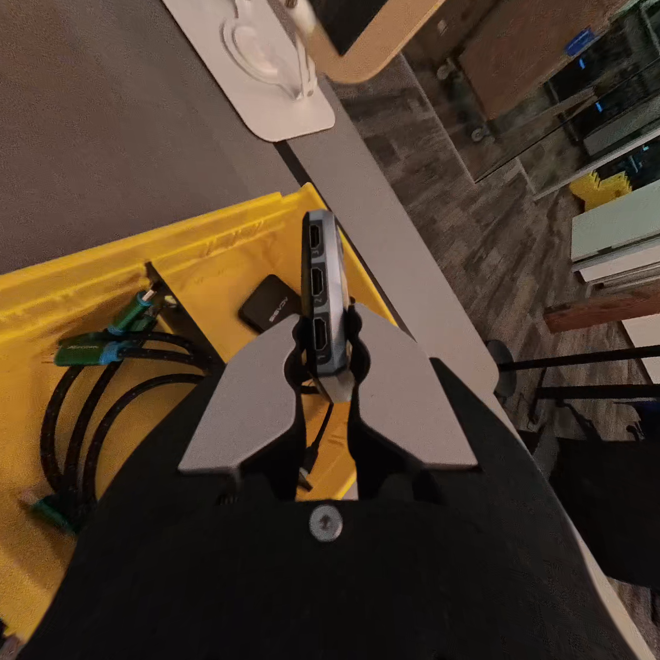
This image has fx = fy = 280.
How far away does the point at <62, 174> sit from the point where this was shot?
Looking through the camera, the point at <62, 174> is about 0.231 metres away.
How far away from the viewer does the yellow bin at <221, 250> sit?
Measured from the camera, the yellow bin at <221, 250> is 0.238 metres away.
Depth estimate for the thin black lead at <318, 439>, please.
The thin black lead at <318, 439> lies at roughly 0.254 metres from the camera.
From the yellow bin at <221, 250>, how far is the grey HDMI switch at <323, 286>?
The direct distance between the yellow bin at <221, 250> and the grey HDMI switch at <323, 286> works out to 0.154 metres.
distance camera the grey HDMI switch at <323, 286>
The grey HDMI switch at <323, 286> appears at a camera distance of 0.123 metres.
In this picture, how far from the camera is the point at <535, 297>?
The camera sees the point at <535, 297> at a depth of 2.491 metres.
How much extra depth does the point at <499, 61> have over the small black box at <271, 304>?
Along the optical axis, the point at <499, 61> is offset behind the small black box at <271, 304> by 1.764 metres.
